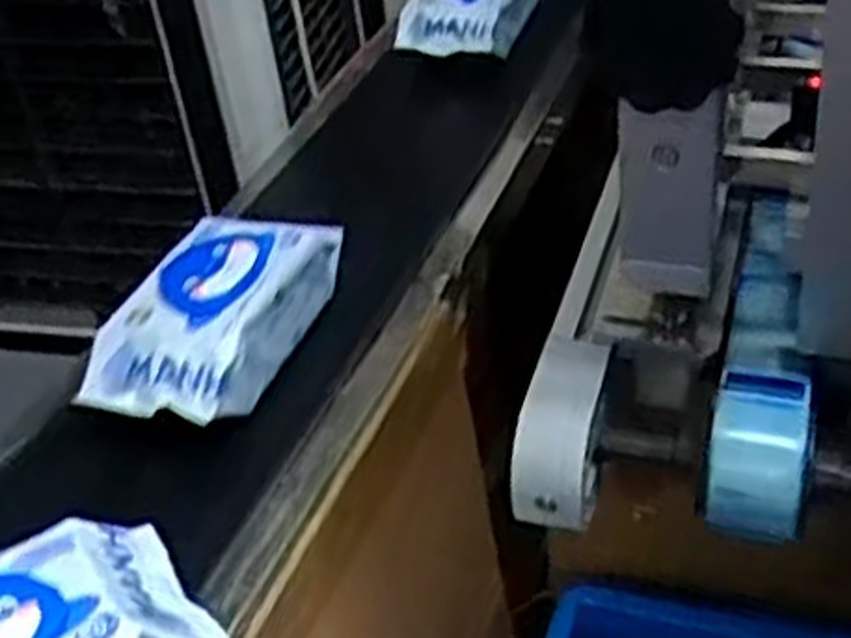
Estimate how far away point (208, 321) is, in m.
0.867
